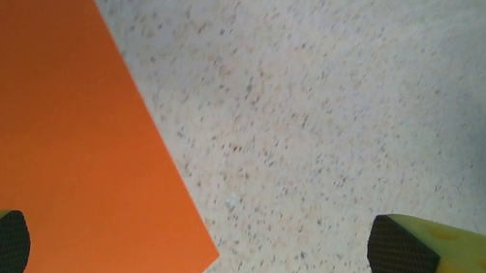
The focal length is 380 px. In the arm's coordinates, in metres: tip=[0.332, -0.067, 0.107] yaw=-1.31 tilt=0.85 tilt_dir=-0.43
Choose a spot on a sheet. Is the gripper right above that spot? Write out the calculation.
Sheet: at (9, 131)
Going straight down, the gripper lands at: (74, 190)
Gap right in the picture ≈ -0.029 m
Gap up in the picture ≈ 0.026 m
Picture right, in the arm's axes = (cos(yaw), sin(yaw)) = (cos(-1.31), sin(-1.31)) = (0.258, -0.966)
Picture up, in the arm's axes = (-sin(yaw), cos(yaw)) = (0.966, 0.258)
Move = gap right × picture right + gap up × picture up = -0.029 × (0.258, -0.966) + 0.026 × (0.966, 0.258) = (0.018, 0.035) m
Goal = tip + move = (0.332, -0.067) + (0.018, 0.035) = (0.350, -0.032) m
Length of the move = √(0.018² + 0.035²) = 0.039 m
Lined up (within 0.02 m)? 0.039 ≥ 0.02, so no
